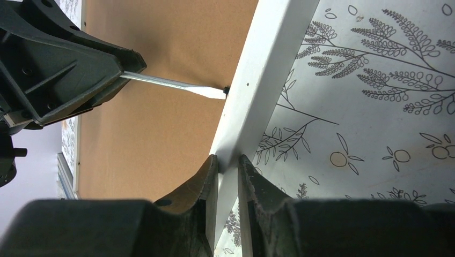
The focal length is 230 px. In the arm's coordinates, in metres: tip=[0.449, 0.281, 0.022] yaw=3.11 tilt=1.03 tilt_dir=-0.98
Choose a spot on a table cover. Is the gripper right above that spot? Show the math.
Table cover: pixel (375, 107)
Where the gripper would land: (228, 159)
Gap right in the picture ≈ 0.076 m
Gap up in the picture ≈ 0.033 m
Picture right, in the arm's axes = (cos(yaw), sin(yaw)) = (cos(3.11), sin(3.11)) = (-1.000, 0.032)
Picture up, in the arm's axes = (-sin(yaw), cos(yaw)) = (-0.032, -1.000)
Move = gap right * picture right + gap up * picture up = 0.076 * (-1.000, 0.032) + 0.033 * (-0.032, -1.000) = (-0.077, -0.031) m
Target = tip + move = (0.449, 0.281) + (-0.077, -0.031) = (0.372, 0.250) m
Length of the move = sqrt((-0.077)^2 + (-0.031)^2) = 0.083 m
Lined up (within 0.02 m)? 0.083 >= 0.02, so no
